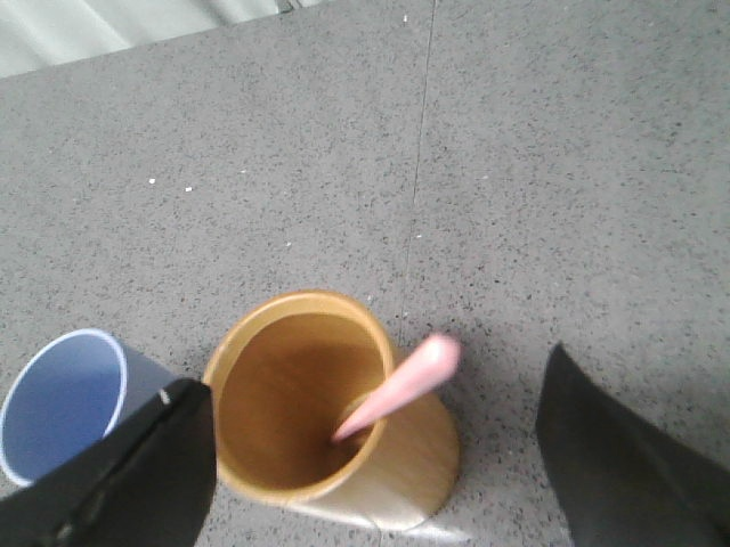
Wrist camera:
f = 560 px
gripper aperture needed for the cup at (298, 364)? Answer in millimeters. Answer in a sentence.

To fit around the cup at (298, 364), the fingers should spread 79mm.

